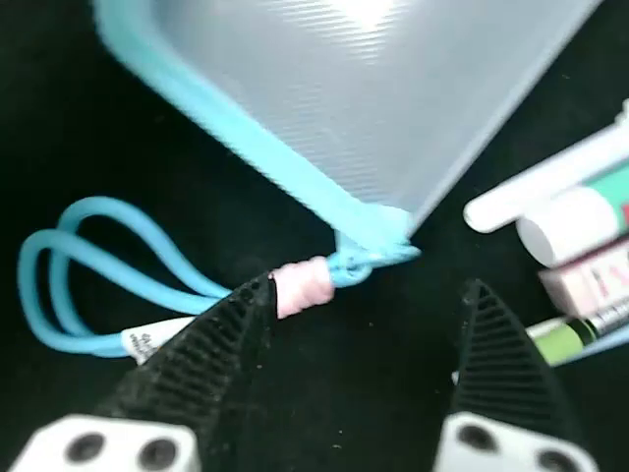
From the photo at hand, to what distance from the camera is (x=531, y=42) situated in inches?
6.29

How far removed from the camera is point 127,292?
0.164 m

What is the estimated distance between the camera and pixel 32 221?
0.528 ft

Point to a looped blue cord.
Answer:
[89,285]

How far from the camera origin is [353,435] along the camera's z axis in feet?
0.554

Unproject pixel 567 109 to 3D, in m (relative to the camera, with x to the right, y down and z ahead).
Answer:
(0.093, -0.044, 0.161)

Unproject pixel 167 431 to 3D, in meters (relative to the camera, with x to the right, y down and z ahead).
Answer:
(-0.024, 0.034, 0.076)

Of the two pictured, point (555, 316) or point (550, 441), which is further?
point (555, 316)

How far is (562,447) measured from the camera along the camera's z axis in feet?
0.242

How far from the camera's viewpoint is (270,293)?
0.413 ft

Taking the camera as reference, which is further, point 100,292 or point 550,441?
point 100,292

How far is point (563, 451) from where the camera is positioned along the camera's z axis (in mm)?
73

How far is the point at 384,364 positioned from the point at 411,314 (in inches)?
0.84

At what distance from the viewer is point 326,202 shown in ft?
0.451

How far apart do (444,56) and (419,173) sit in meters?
0.042

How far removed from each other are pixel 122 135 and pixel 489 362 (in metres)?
0.138

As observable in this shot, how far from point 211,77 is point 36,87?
0.061m
